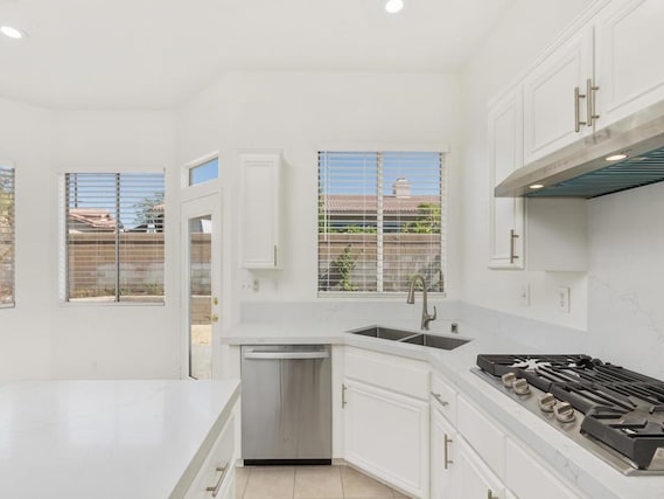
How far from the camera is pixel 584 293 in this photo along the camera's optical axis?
71.3 inches

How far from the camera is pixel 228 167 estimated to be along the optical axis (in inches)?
125

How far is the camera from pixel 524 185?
1.52 m

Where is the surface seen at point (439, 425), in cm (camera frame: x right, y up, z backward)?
(53, -88, -195)

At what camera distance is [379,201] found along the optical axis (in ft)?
10.6

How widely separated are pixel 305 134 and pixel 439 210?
127 cm

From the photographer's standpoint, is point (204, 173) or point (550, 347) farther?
point (204, 173)

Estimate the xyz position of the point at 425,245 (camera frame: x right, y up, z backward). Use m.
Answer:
(0.77, 0.03, -3.22)

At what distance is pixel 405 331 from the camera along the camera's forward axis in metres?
2.74

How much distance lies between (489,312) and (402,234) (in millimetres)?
931

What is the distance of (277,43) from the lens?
2803 mm

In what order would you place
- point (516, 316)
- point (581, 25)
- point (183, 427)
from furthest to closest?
point (516, 316) → point (581, 25) → point (183, 427)

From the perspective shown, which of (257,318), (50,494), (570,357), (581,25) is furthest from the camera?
(257,318)

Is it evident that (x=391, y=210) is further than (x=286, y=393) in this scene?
Yes

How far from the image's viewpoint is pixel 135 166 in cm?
395

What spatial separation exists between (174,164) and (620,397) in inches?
155

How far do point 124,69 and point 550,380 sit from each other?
143 inches

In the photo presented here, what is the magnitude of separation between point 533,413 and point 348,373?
54.4 inches

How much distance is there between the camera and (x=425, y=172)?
323 centimetres

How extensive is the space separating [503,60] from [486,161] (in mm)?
639

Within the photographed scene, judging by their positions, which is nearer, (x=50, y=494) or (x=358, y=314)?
(x=50, y=494)

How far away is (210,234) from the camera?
3.44m

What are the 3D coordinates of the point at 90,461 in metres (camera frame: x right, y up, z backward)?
(-0.51, -0.44, -0.80)
